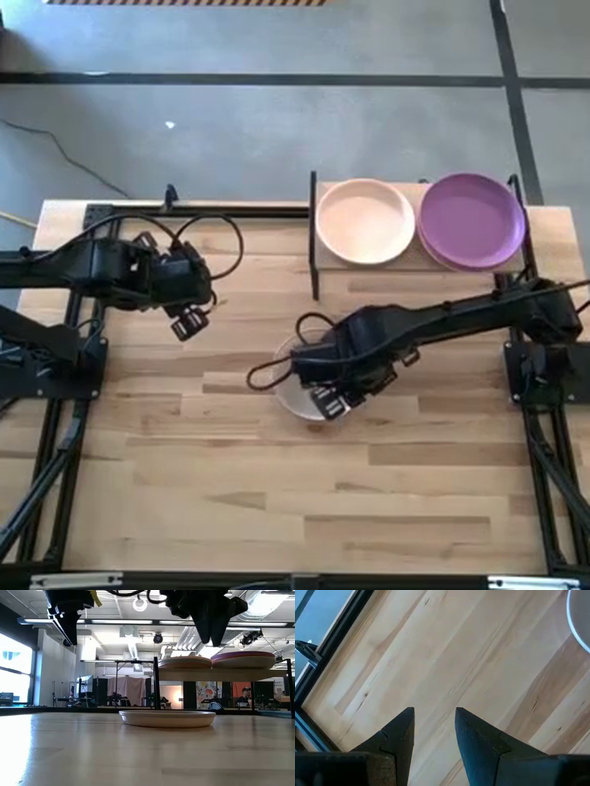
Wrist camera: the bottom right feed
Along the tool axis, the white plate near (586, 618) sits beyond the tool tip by 0.169 m.
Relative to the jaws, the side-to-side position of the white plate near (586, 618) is 0.214 m to the right.
